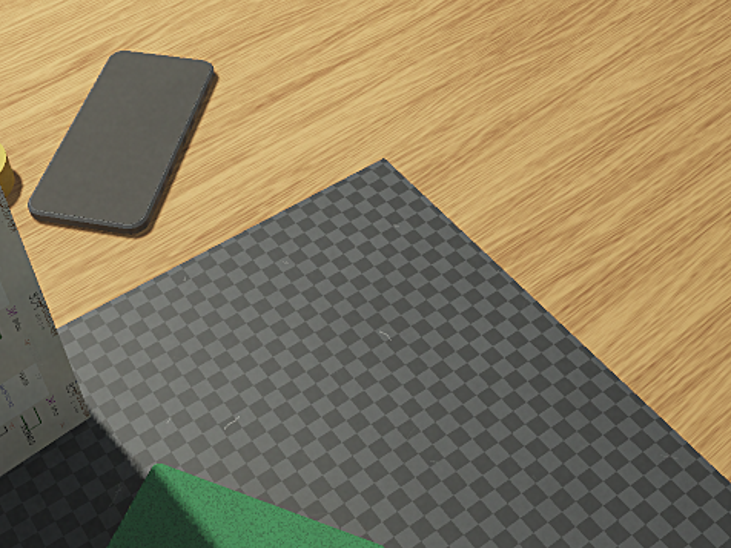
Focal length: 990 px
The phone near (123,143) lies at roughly 591 millimetres from the camera.
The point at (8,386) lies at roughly 425 millimetres from the camera.
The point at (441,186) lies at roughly 582 millimetres from the camera.
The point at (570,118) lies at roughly 619 millimetres from the camera.
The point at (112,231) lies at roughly 554 millimetres from the camera.
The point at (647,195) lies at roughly 579 millimetres from the camera.
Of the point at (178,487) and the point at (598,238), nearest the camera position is the point at (178,487).
